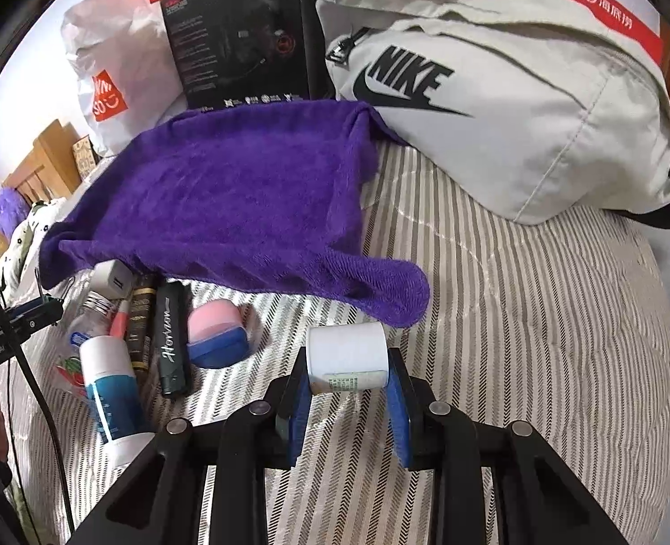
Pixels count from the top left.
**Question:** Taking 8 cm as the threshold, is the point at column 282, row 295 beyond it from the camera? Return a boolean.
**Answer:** True

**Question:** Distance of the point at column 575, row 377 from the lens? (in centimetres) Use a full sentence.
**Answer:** Along the camera's viewing axis, the point at column 575, row 377 is 11.9 cm out.

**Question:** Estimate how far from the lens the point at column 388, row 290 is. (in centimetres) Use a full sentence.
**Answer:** The range from the camera to the point at column 388, row 290 is 13.4 cm.

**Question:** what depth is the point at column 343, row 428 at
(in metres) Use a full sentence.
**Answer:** From where the picture was taken, the point at column 343, row 428 is about 0.124 m away.

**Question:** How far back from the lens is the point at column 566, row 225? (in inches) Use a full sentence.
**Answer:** Looking through the camera, the point at column 566, row 225 is about 7.5 in away.

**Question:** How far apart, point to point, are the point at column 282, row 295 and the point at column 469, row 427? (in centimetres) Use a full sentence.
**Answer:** Between the point at column 282, row 295 and the point at column 469, row 427, the distance is 13.3 cm.

